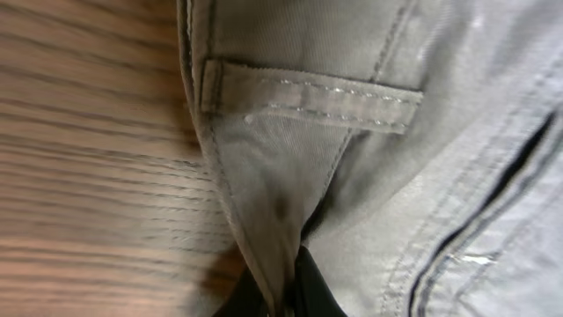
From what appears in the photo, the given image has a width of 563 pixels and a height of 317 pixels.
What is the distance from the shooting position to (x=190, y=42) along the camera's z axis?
0.077 m

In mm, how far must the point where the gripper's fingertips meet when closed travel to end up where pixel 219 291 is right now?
49

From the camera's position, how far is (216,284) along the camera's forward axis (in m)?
0.125

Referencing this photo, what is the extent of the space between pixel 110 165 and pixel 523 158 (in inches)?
6.05

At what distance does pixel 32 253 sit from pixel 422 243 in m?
0.154

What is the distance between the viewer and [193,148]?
94mm

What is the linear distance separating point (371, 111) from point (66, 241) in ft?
0.391

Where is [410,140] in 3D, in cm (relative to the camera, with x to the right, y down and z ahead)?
(4.4, -0.6, 9.8)

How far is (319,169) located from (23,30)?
0.297 feet

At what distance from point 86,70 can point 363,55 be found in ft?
0.260

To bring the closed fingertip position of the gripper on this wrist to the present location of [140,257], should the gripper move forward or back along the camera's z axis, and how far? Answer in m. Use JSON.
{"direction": "forward", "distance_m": 0.018}

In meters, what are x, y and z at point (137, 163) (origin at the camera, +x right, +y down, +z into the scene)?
(-0.048, 0.001, 0.095)

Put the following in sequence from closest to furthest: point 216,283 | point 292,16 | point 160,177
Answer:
point 292,16 → point 160,177 → point 216,283

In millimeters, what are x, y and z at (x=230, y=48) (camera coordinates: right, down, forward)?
(-15, -31, 79)

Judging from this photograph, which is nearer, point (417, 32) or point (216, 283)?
point (417, 32)

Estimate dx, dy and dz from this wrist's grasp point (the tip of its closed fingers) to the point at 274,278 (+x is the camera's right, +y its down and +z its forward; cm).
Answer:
(-0.1, 0.0, -1.6)

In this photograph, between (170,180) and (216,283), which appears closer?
(170,180)

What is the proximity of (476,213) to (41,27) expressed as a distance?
0.530 feet

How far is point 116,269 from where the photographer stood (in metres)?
0.114

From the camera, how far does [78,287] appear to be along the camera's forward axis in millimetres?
116

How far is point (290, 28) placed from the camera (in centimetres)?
7.8

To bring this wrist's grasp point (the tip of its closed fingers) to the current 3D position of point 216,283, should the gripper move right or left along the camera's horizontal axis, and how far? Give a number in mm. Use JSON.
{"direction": "left", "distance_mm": 28}

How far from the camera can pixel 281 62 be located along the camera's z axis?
0.082m

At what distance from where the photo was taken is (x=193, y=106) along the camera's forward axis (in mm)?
83

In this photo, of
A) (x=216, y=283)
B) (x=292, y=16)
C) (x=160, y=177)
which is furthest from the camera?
(x=216, y=283)

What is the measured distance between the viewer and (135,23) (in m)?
0.076

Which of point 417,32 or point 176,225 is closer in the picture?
point 417,32
